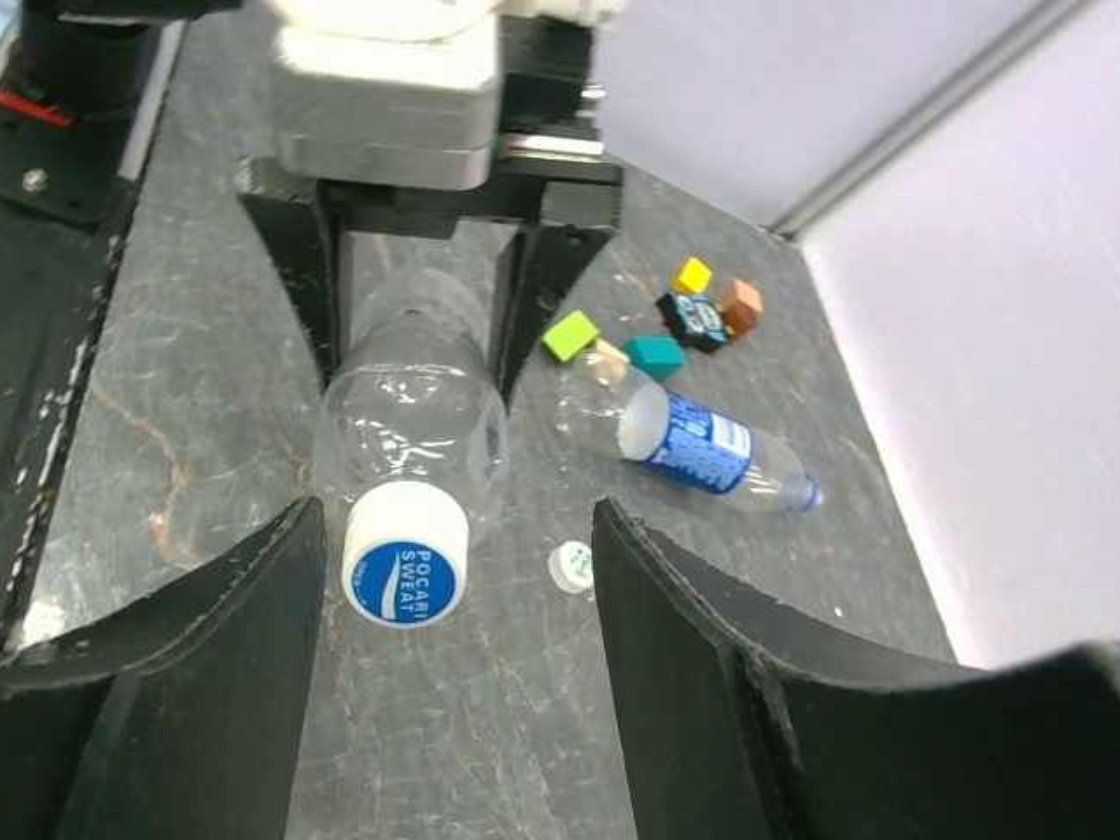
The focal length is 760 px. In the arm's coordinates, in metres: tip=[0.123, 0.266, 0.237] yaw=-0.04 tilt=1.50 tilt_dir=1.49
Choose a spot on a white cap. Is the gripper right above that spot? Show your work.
White cap: pixel (405, 557)
Going straight down, the gripper lands at: (393, 559)
Gap right in the image ≈ 0.002 m
Gap up in the image ≈ 0.001 m
Image right, in the arm's axes = (cos(yaw), sin(yaw)) = (cos(-0.04), sin(-0.04)) = (0.999, -0.040)
Image up, in the arm's axes = (-sin(yaw), cos(yaw)) = (0.040, 0.999)
Move = gap right × image right + gap up × image up = 0.002 × (0.999, -0.040) + 0.001 × (0.040, 0.999) = (0.002, 0.001) m
New position = tip + move = (0.123, 0.266) + (0.002, 0.001) = (0.125, 0.267) m
Length of the move = √(0.002² + 0.001²) = 0.002 m
Lined up (within 0.02 m)? 0.002 < 0.02, so yes
